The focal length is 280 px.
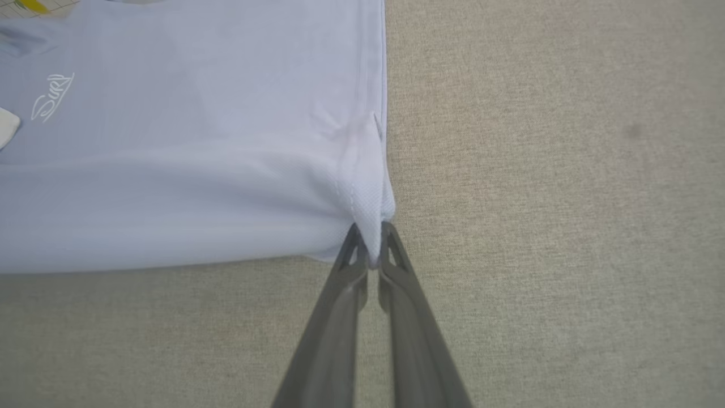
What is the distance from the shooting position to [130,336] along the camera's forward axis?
18.2 cm

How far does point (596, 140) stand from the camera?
17.5cm

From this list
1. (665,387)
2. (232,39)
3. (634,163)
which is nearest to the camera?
(665,387)

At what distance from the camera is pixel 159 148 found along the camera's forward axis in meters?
0.200

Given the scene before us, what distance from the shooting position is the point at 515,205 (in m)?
0.169

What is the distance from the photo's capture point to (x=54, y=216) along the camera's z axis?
0.191 metres

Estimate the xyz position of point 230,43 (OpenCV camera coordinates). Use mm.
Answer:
(-107, -129, 222)

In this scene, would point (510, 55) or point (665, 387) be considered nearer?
point (665, 387)

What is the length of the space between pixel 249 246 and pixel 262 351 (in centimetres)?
6.4

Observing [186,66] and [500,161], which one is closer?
[500,161]

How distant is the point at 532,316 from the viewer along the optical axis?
0.502 ft

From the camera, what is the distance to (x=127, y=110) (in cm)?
21.6

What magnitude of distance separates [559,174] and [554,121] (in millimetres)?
37

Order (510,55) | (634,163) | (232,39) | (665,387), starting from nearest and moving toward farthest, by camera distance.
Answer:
(665,387) < (634,163) < (510,55) < (232,39)

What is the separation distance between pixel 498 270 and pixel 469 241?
0.023m

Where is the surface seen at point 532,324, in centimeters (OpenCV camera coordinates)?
(9.3, 6.6, 15.2)

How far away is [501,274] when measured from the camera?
16.0cm

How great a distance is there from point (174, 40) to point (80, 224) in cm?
16.3

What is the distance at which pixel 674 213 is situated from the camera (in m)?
0.158

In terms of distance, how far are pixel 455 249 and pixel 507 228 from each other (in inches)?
1.31

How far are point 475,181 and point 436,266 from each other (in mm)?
58

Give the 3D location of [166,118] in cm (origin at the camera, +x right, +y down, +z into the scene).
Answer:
(-14.9, -6.5, 20.8)

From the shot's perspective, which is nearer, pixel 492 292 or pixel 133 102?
pixel 492 292
